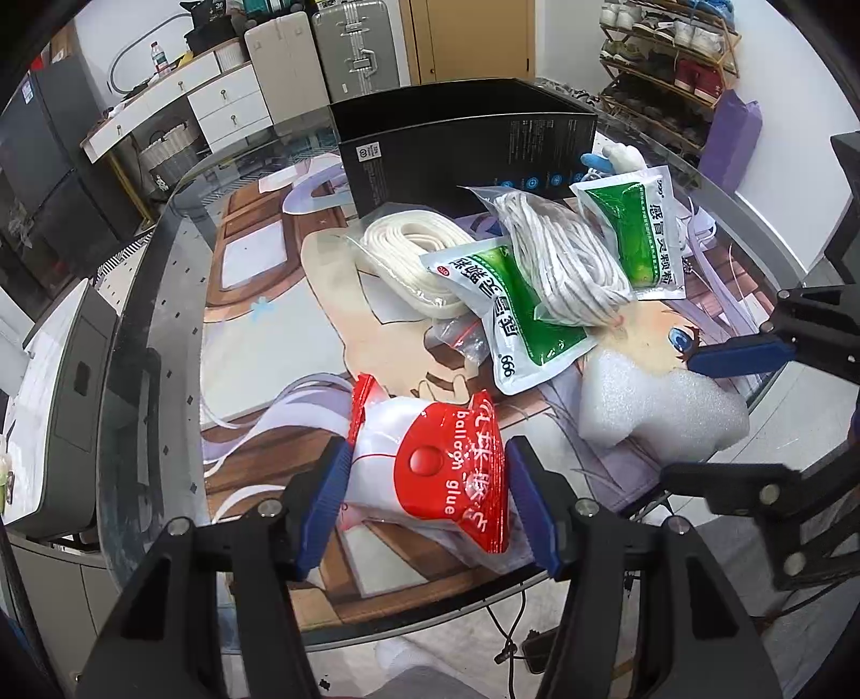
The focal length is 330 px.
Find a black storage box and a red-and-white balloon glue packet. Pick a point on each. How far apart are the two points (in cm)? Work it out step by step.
Black storage box: at (416, 144), depth ≈ 16.0 cm
Red-and-white balloon glue packet: at (428, 462), depth ≈ 10.9 cm
Difference across the image ≈ 15.7 cm
Depth difference = 16.0 - 10.9 = 5.1 cm
Distance = √(difference across the image² + depth difference²) = √(15.7² + 5.1²) = 16.5 cm
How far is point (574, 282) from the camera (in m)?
0.133
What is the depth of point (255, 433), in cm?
14.7
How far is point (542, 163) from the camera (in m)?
0.194
